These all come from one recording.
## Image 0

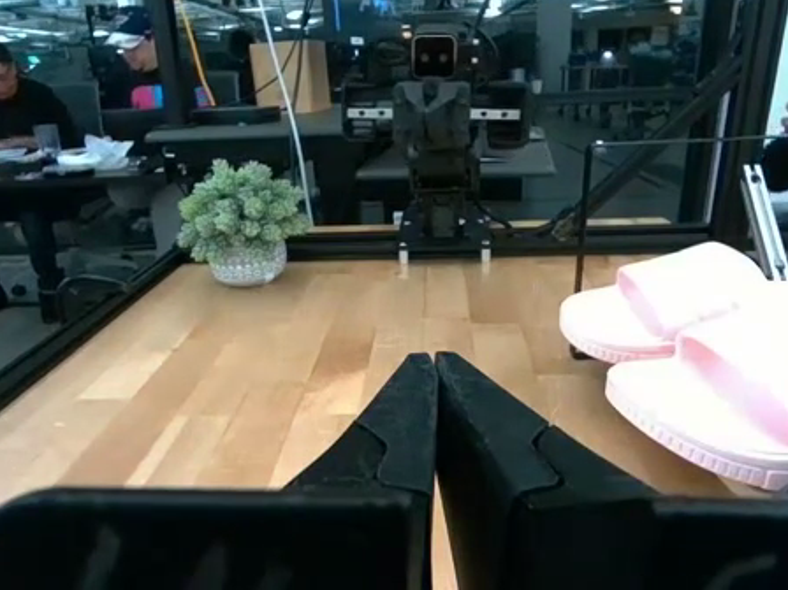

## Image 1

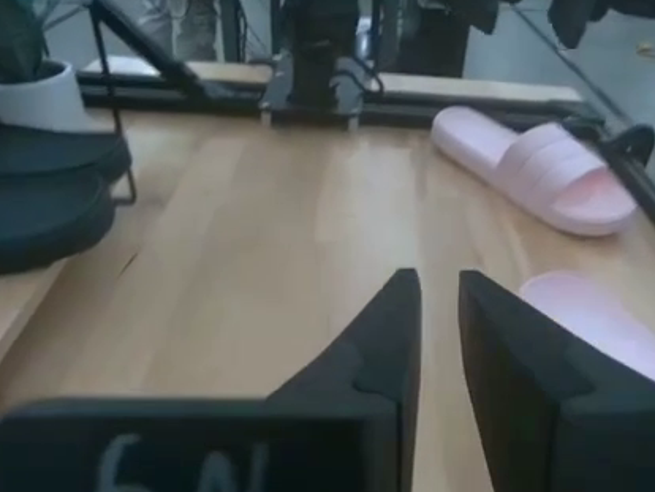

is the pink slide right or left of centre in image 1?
Right
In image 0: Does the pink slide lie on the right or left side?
Right
